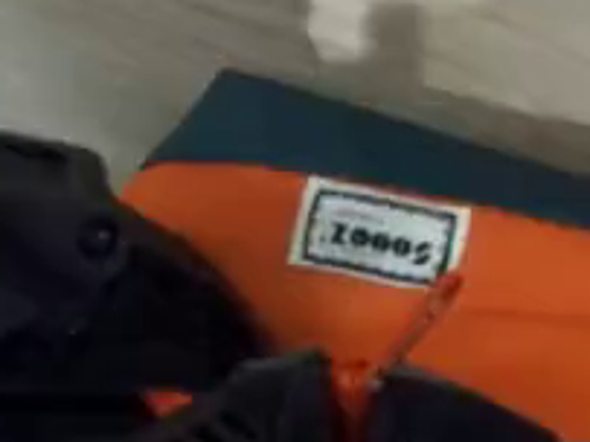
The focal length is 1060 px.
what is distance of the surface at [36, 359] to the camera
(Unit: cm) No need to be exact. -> The depth is 19 cm.
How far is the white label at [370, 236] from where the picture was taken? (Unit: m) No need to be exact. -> Approximately 0.23 m.
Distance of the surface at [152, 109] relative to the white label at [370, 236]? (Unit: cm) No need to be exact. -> Around 8 cm.
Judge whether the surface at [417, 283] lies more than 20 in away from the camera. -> nope
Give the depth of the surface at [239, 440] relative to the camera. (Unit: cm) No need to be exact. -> Roughly 17 cm from the viewpoint.
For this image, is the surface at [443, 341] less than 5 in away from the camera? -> nope
